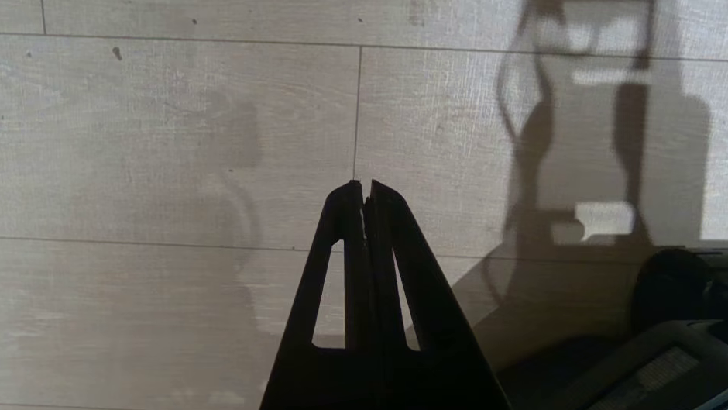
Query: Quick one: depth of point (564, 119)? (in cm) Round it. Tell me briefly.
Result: Point (564, 119) is at a depth of 49 centimetres.
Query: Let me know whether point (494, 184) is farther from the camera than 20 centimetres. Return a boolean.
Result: True
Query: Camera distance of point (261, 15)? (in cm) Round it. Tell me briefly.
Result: The distance between the lens and point (261, 15) is 45 centimetres.
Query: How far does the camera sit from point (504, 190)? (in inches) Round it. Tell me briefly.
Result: Point (504, 190) appears at a camera distance of 20 inches.
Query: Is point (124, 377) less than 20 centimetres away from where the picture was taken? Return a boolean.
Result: False
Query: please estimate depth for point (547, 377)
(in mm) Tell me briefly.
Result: Relative to the camera, point (547, 377) sits at a depth of 496 millimetres.
